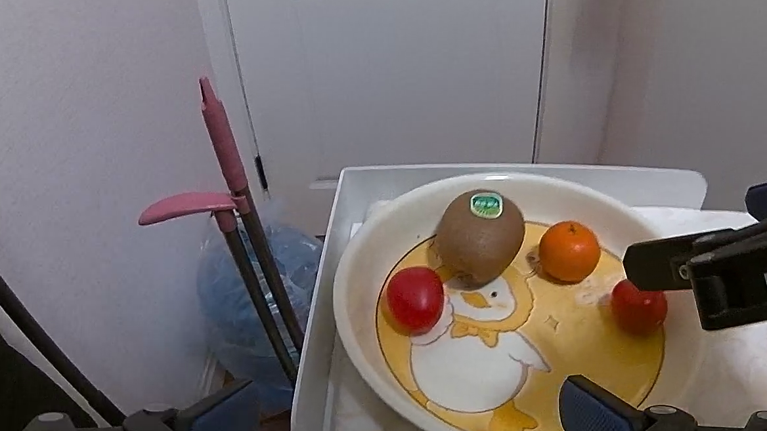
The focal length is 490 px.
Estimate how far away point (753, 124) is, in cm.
59.1
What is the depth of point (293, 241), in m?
0.90
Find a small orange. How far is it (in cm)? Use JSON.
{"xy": [571, 250], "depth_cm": 27.4}
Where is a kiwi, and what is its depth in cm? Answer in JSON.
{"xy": [480, 227], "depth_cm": 27.4}
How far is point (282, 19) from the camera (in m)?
1.04
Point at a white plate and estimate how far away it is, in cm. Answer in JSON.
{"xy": [410, 218], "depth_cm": 30.3}
